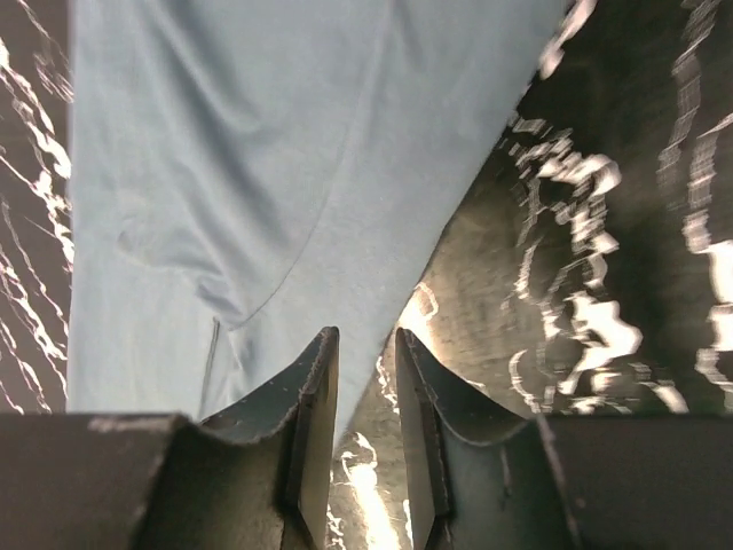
> distance from camera to pixel <364, 80> in centimetres? A rough figure will do.
22
> I'd like to know the distance between pixel <313, 201> and pixel <369, 259>. I need it in centimetres. A rough figure will do.
5
> depth of pixel <360, 398>
I need it in centimetres. A rough figure will do.
29
> So how far away from us is pixel <310, 488> in this picture in centimetres? A rough figure will do.
9
> What's the depth to pixel <47, 143> in centimetres? A rough figure will do.
31
> Please report the distance between the lens and pixel <313, 201>. I need it in centimetres. A rough figure will do.
25
> Say which is more distant from the camera: pixel <369, 259> or pixel <706, 142>.
pixel <369, 259>
